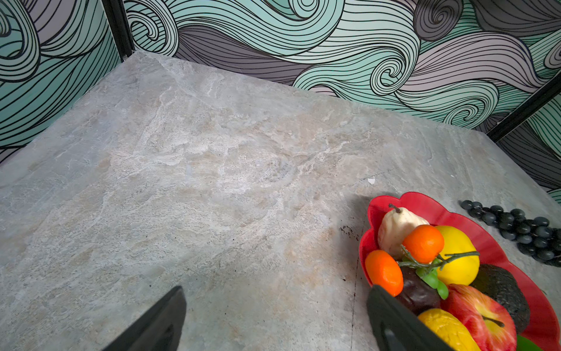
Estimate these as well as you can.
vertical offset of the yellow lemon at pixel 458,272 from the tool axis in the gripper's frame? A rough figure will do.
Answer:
12 cm down
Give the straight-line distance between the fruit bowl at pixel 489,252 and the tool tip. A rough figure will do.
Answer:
38 cm
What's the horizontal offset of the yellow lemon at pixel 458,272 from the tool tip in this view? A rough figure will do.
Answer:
24 cm to the right
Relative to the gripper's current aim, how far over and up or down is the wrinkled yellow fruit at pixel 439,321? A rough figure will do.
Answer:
16 cm to the right, 11 cm down
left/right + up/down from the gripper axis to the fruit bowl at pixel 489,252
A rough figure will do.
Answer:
32 cm to the right, 13 cm down
